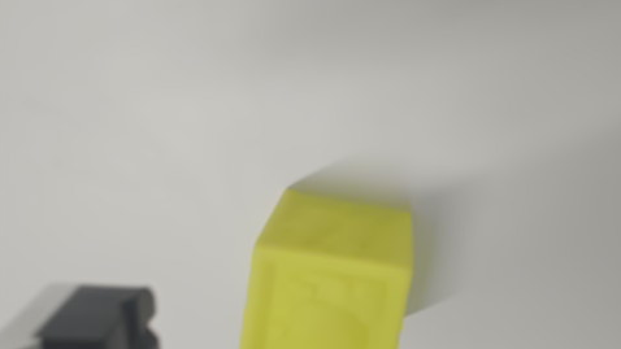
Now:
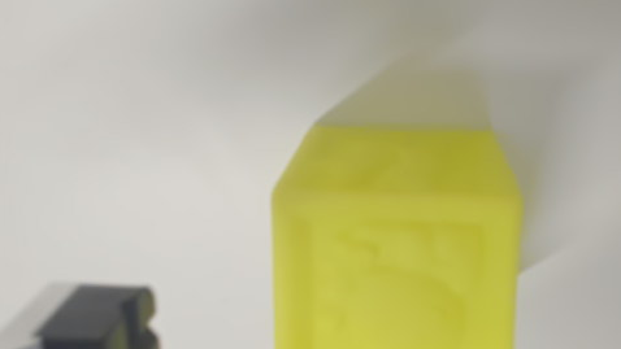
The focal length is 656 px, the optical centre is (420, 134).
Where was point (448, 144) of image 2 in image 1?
[378, 219]
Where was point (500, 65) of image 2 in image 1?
[423, 167]
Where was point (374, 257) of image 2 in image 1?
[314, 293]
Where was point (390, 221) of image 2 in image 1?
[327, 271]
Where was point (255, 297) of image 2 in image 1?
[224, 304]
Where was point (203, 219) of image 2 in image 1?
[196, 243]
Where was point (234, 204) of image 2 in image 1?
[221, 235]
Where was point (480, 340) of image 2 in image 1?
out of view
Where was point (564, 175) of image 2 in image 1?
[457, 248]
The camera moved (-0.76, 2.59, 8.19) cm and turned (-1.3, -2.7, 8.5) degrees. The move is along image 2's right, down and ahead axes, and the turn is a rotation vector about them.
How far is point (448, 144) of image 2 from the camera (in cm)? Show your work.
Match in image 1: (378, 219)
Lens distortion: small
With the camera's turn undone = (378, 219) rotated by (1.3, 2.7, -8.5) degrees = (421, 207)
Shift in y = 207 - 144 = 63 px
Pixels from centre = 207 - 134 = 73 px
Depth = (focal length * move down - pixels from centre * move ahead) / shift = (656 * 2.59 - 73 * 8.19) / 63 = (1699.04 - 597.87) / 63 = 1101.17 / 63 = 17.5 cm
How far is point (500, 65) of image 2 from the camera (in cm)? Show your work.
Match in image 1: (423, 167)
Lens distortion: small
With the camera's turn undone = (423, 167) rotated by (1.3, 2.7, -8.5) degrees = (458, 149)
Shift in y = 149 - 65 = 84 px
Pixels from centre = 149 - 134 = 15 px
Depth = (focal length * move down - pixels from centre * move ahead) / shift = (656 * 2.59 - 15 * 8.19) / 84 = (1699.04 - 122.85) / 84 = 1576.19 / 84 = 18.8 cm
